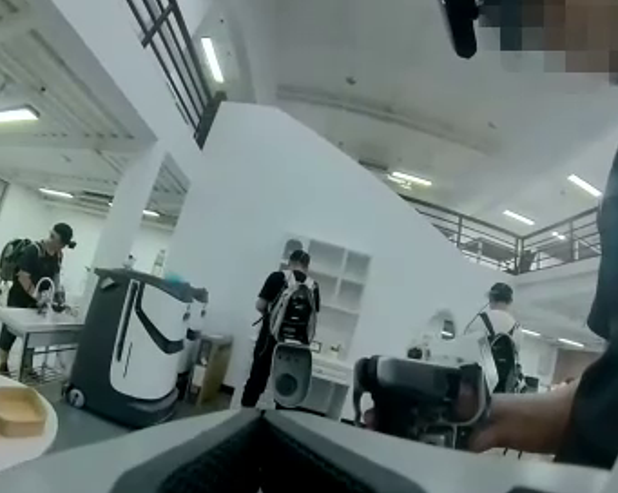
What is the distance between the camera and the surface at <151, 167>? Answer: Approx. 2.4 m
What is the distance between the camera and the surface at <323, 348>? Answer: Approx. 2.9 m
What is the distance between the camera and the surface at <223, 107>? Answer: Approx. 3.7 m
What is the distance between the camera and the surface at <33, 261>? Answer: Approx. 1.6 m
What is the distance between the camera and the surface at <24, 269>? Answer: Approx. 1.5 m
What is the distance between the camera and the surface at <285, 180>? Answer: Approx. 3.4 m
